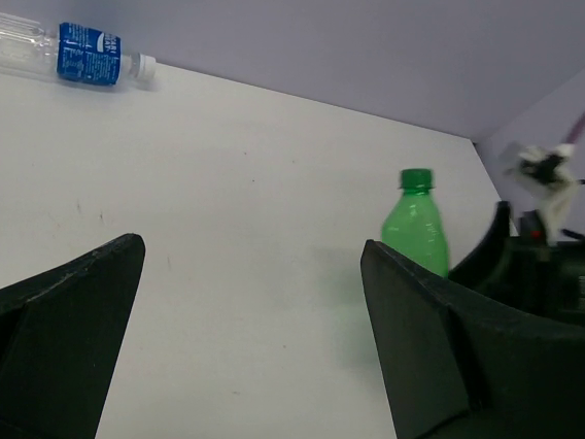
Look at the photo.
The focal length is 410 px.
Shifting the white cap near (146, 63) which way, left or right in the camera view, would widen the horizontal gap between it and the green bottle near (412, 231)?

left

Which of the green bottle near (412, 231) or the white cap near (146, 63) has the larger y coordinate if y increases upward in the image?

the white cap

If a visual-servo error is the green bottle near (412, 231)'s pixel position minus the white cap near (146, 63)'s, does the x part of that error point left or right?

right

